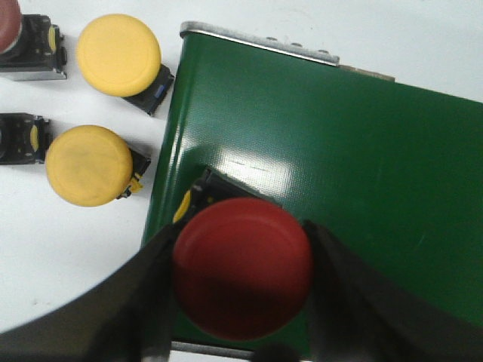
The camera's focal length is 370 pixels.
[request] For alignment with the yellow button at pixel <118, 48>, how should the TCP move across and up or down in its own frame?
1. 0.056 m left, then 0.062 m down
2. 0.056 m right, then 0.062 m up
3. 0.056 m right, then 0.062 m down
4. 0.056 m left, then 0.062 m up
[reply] 4
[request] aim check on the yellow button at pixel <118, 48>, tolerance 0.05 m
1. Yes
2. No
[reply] 2
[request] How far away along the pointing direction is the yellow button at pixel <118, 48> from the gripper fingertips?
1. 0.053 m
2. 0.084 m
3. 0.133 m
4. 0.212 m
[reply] 2
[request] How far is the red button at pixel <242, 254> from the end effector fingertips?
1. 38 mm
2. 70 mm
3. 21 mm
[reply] 3
